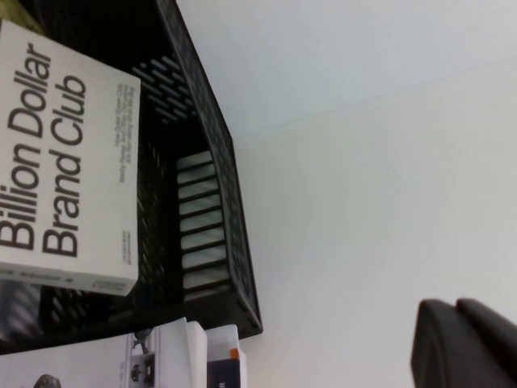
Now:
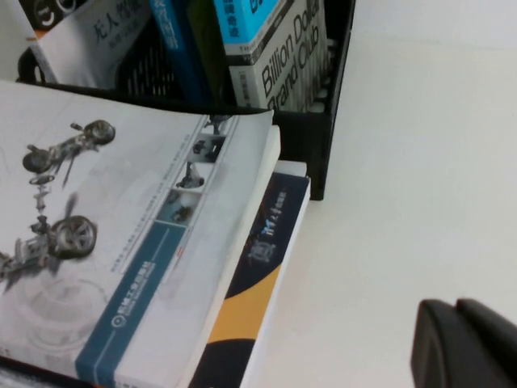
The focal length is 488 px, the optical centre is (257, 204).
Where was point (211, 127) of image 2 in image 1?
[139, 346]
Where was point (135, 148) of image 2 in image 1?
out of view
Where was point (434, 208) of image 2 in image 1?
[356, 302]
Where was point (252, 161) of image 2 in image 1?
[184, 374]
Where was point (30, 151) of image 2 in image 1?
out of view
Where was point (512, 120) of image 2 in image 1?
[393, 178]
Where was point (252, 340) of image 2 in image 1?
out of view
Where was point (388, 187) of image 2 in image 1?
[312, 294]
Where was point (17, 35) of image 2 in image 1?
out of view
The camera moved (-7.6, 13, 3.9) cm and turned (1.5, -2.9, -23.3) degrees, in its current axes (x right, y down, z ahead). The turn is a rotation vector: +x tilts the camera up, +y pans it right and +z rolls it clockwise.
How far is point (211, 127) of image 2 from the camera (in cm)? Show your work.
In image 1: (139, 346)
Lens distortion: small
Corrected for the turn = (139, 346) rotated by (-1.5, 2.9, 23.3) degrees = (115, 304)
Parallax in y = 304 - 127 = 177 px
Pixels from centre = 304 - 204 = 100 px
Depth = (focal length × move down - pixels from centre × move ahead) / parallax = (488 × 13 - 100 × 3.9) / 177 = (6344 - 390) / 177 = 5954 / 177 = 33.6 cm
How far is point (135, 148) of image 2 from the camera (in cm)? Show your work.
In image 1: out of view, so can't triangulate
Depth ≈ 33.1 cm
